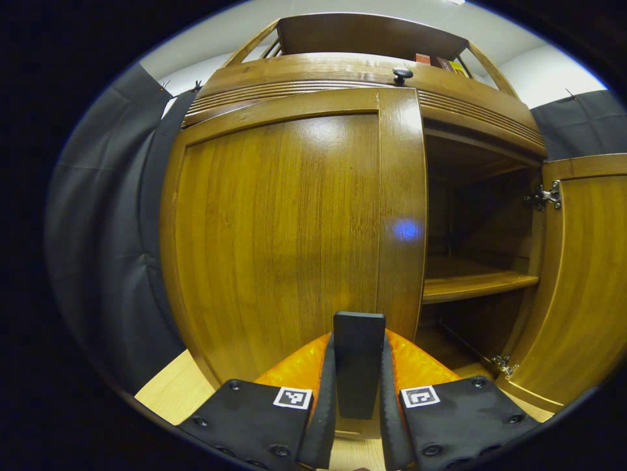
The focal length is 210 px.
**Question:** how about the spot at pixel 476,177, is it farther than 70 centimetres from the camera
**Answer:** no

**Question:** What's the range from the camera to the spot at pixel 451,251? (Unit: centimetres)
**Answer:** 53.0 centimetres

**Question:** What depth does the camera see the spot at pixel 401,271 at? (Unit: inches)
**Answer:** 5.5 inches

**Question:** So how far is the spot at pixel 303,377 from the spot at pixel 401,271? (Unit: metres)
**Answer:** 0.106 metres

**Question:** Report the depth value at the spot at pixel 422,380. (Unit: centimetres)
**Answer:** 6.4 centimetres

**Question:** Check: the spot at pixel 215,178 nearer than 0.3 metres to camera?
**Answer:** yes

